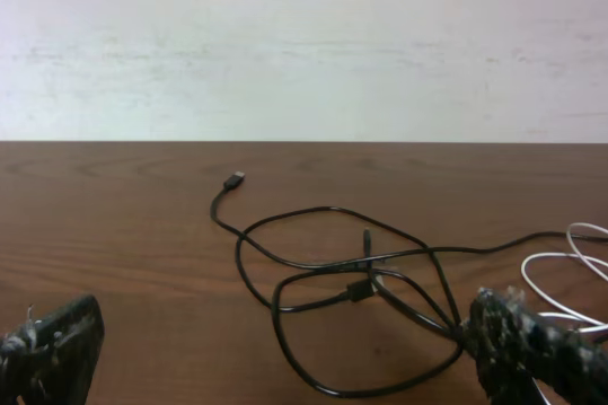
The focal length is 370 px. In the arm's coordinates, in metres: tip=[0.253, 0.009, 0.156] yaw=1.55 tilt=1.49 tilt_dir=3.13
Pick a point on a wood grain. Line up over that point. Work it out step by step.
Wood grain: at (60, 220)
Where the gripper would land: below the picture
Gap right in the picture ~ -0.266 m
Gap up in the picture ~ 0.296 m
Picture right, in the arm's axes = (cos(yaw), sin(yaw)) = (cos(1.55), sin(1.55)) = (0.021, 1.000)
Picture up, in the arm's axes = (-sin(yaw), cos(yaw)) = (-1.000, 0.021)
Move = gap right * picture right + gap up * picture up = -0.266 * (0.021, 1.000) + 0.296 * (-1.000, 0.021) = (-0.302, -0.260) m
New position = tip + move = (0.253, 0.009) + (-0.302, -0.260) = (-0.049, -0.251) m
Length of the move = sqrt((-0.302)**2 + (-0.260)**2) = 0.399 m
Lined up to begin with (within 0.02 m)? 0.399 >= 0.02, so no
